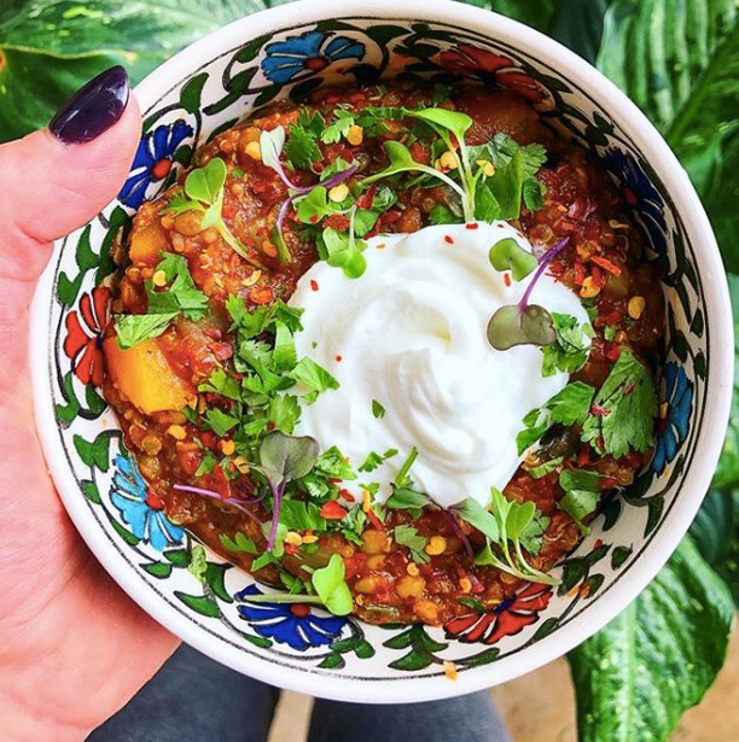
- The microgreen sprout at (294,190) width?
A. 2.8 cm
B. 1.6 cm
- B
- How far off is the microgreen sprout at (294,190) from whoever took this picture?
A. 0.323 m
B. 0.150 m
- A
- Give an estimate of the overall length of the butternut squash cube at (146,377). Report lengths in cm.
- 2.3 cm
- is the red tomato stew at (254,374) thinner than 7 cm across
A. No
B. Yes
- A
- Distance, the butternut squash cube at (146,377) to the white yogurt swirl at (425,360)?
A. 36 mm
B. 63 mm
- B
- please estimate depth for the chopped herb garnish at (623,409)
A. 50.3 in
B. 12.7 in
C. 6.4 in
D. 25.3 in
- B
